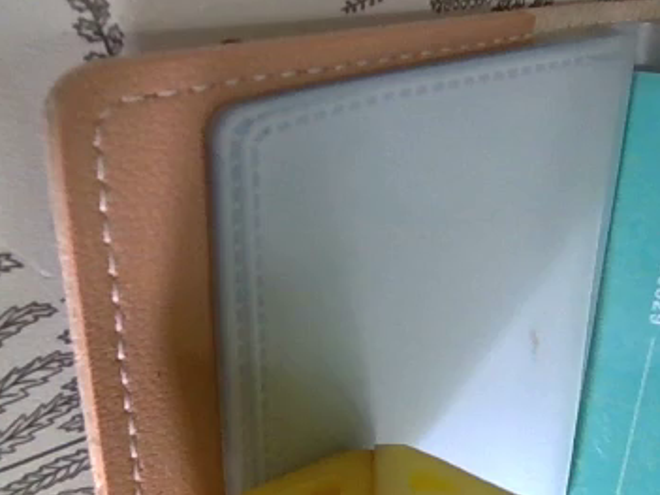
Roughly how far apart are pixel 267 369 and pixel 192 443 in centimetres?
1.1

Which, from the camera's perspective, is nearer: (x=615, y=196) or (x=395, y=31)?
(x=395, y=31)

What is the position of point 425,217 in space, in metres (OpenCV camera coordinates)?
(0.011, -0.003, 0.084)

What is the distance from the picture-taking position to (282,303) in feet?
0.251

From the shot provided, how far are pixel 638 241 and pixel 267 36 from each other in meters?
0.066

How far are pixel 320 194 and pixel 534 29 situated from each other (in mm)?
38

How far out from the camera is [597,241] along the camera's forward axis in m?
0.107

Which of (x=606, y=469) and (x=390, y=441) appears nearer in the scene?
(x=390, y=441)

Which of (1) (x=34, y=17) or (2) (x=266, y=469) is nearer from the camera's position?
(1) (x=34, y=17)

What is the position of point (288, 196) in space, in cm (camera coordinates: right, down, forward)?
(-0.4, -0.5, 7.2)

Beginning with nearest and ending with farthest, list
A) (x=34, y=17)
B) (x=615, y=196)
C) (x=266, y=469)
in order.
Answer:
(x=34, y=17) → (x=266, y=469) → (x=615, y=196)

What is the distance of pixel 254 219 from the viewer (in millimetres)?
71

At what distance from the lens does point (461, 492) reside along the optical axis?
0.256 ft

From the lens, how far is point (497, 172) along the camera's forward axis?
0.088 meters

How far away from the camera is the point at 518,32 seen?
3.43 inches

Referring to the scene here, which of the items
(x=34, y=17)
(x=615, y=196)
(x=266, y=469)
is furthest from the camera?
(x=615, y=196)

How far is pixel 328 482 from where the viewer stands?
0.082 meters

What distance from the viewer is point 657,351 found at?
0.113m

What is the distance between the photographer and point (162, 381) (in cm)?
7.4

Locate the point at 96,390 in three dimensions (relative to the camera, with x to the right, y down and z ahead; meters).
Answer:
(-0.022, 0.013, 0.071)

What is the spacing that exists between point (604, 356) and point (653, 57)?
4.7 cm

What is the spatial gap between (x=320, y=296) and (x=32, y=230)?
2.9cm

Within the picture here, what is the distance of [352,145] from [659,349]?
0.068 metres
